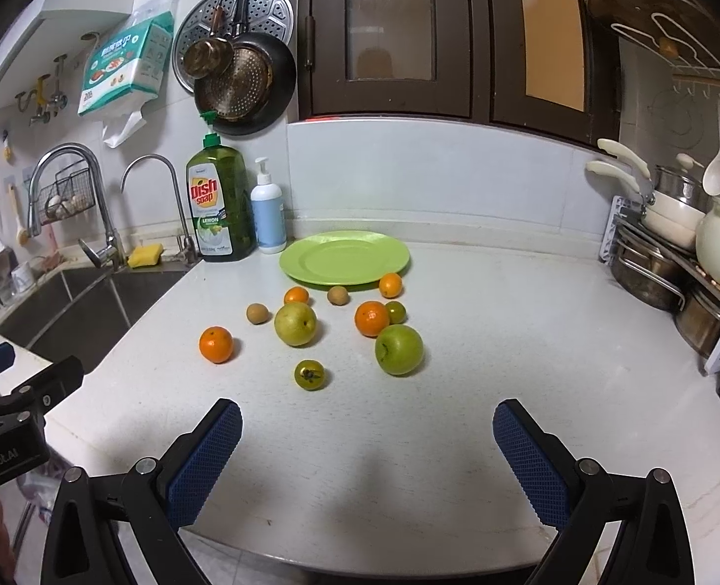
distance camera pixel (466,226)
23.1 in

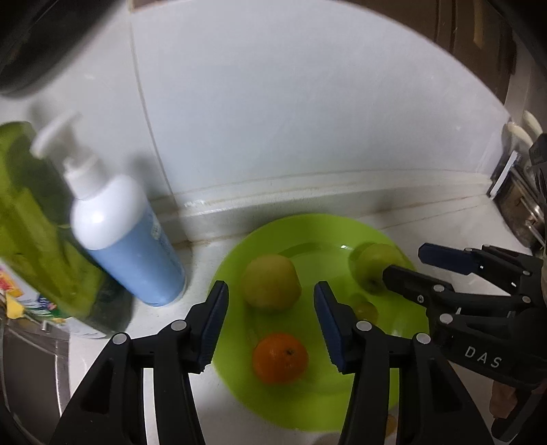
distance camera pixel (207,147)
6.7 in

